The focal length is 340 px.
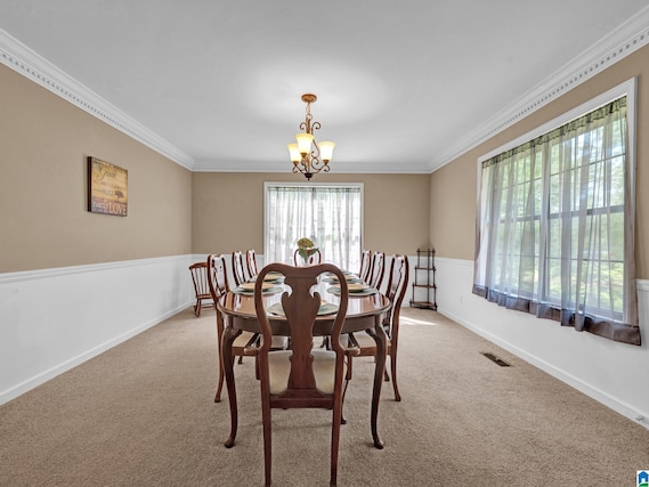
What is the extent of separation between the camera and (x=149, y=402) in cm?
236

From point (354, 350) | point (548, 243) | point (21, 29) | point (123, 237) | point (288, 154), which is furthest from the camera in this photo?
point (288, 154)

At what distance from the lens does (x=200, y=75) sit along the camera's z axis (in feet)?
9.26

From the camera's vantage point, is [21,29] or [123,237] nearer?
[21,29]

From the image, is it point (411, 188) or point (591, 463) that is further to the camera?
point (411, 188)

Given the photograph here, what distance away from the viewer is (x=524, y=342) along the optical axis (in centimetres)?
335

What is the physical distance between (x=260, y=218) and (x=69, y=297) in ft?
11.0

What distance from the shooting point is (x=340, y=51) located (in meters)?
2.48

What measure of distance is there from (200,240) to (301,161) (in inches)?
131

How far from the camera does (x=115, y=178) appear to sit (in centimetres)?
364

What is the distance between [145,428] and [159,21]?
2507 mm

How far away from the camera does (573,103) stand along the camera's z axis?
2802 millimetres

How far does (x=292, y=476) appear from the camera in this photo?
165cm

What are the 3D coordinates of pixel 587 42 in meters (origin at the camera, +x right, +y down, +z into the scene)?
(1.83, -1.40, 2.44)

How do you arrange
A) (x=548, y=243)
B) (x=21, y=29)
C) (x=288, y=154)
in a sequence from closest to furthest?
(x=21, y=29) < (x=548, y=243) < (x=288, y=154)

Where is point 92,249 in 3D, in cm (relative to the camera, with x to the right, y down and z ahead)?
(-227, 5, 328)

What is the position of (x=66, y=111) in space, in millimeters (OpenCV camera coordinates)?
(-2259, -1159, 2926)

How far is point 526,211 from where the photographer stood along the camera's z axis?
3.33 m

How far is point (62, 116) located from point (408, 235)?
5027 millimetres

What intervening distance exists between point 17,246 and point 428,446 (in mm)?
3072

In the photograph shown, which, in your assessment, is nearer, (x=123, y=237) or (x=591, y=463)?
(x=591, y=463)

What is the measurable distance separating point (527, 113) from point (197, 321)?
462 centimetres

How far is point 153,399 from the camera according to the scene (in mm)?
2391
